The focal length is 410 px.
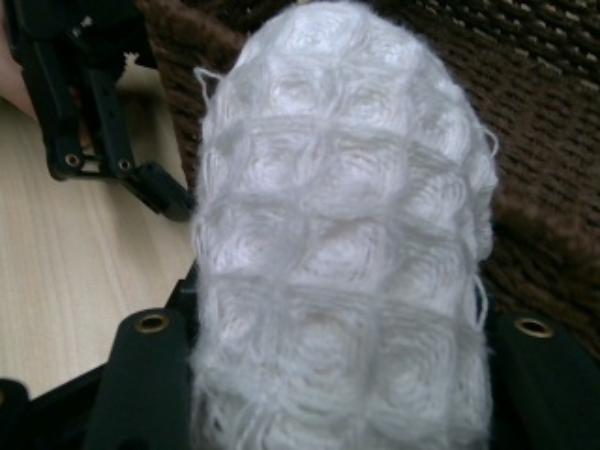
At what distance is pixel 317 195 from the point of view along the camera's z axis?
66 mm

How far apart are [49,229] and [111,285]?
5.1cm

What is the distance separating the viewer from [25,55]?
0.166 m

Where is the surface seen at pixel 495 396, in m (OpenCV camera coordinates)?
(0.032, 0.028, 0.068)

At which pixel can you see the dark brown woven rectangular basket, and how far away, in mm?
[593, 169], 262 mm

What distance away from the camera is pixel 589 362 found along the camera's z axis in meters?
0.066

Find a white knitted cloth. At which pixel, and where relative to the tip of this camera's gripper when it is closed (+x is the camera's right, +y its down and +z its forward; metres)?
(340,244), offset (0.004, -0.003, -0.049)

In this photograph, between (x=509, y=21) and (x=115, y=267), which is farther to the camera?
(x=509, y=21)

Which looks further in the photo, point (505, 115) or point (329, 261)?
point (505, 115)

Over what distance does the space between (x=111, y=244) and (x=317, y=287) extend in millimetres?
181

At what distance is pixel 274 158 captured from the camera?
6.9 centimetres

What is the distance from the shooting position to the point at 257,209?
0.067 metres

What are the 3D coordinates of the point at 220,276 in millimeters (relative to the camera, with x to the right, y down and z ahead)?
(-13, 8, 66)

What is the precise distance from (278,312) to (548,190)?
0.796 feet

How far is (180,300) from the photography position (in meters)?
0.082

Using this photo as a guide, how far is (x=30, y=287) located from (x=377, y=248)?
198 mm

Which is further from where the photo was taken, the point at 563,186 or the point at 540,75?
the point at 540,75

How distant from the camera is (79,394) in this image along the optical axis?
6.6cm

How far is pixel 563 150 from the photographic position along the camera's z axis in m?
0.269
